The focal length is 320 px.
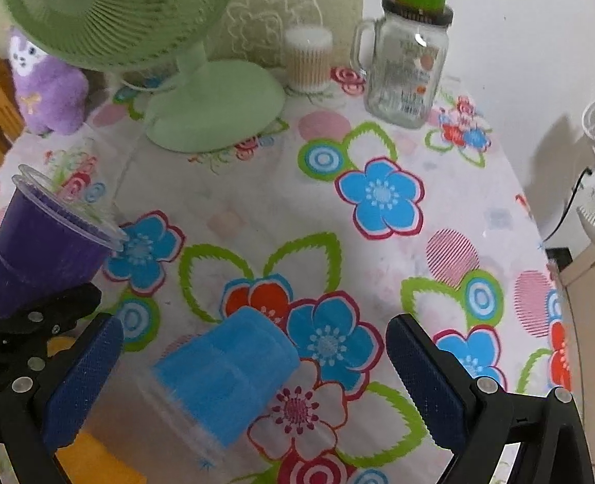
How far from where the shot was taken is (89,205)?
276mm

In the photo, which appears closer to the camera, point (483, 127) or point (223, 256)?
point (223, 256)

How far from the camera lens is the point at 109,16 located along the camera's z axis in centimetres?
14.2

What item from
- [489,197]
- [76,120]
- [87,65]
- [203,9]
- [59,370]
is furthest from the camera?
[76,120]

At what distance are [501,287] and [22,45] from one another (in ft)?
1.996

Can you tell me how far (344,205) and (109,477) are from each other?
10.77 inches

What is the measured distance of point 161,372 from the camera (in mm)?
144

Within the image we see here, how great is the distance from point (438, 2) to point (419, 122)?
0.450ft

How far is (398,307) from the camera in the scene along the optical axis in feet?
0.749

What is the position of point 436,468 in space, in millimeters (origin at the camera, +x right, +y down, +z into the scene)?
(104, 159, 166)

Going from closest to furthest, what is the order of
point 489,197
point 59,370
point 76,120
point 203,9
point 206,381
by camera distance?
point 59,370, point 206,381, point 203,9, point 489,197, point 76,120

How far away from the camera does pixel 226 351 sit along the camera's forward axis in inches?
6.28

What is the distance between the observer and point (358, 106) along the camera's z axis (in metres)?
0.347

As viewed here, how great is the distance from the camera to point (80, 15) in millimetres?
135

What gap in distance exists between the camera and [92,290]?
0.136 m

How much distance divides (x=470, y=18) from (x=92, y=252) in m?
0.510

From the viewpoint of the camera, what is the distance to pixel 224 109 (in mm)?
316

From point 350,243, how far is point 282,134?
143mm

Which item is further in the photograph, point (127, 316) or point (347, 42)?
point (347, 42)

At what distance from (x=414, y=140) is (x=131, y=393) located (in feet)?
1.175

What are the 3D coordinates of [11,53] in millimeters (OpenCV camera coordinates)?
(-383, -259, 237)

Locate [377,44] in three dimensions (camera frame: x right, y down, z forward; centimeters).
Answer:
(8.7, -19.4, 26.7)

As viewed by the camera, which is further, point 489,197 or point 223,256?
point 489,197
